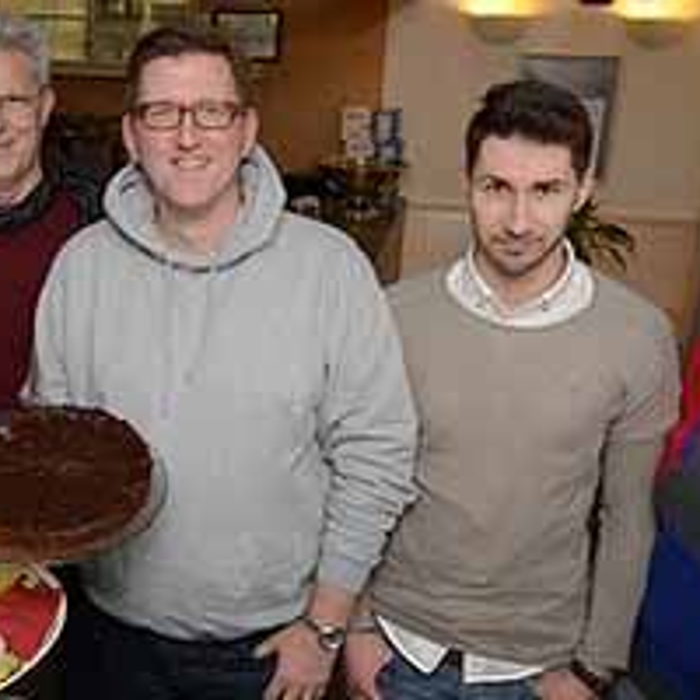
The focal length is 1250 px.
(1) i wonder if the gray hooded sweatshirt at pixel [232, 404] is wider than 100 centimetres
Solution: no
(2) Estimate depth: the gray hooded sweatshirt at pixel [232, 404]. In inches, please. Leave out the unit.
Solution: 68.1
